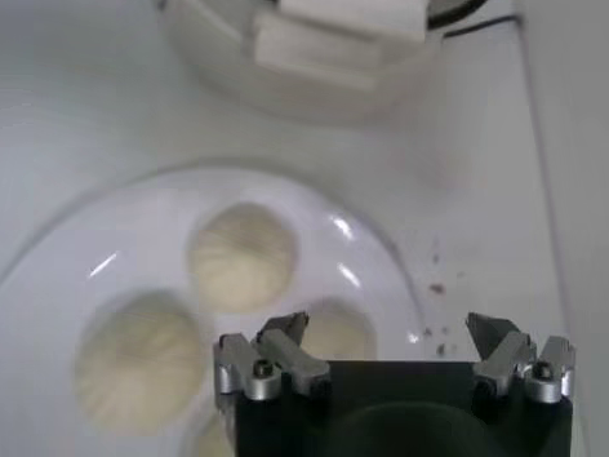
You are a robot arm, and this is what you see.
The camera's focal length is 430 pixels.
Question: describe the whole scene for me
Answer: The wrist camera looks down at a white tabletop with a white plate of pale, pleated buns on the left. A white rounded pot or appliance is partly visible at the top, and a few dark crumbs lie to the right of the plate. The gripper's two fingers come in from the bottom edge, and the image is fairly blurry.

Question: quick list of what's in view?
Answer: Pale pleated buns on a white plate, part of a white rounded appliance or pot with a dark cord near it, some dark crumbs on a white surface, and the black and silver gripper.

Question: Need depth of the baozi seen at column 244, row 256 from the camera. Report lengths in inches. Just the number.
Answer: 12.0

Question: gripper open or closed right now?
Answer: Open, jaws spread apart.

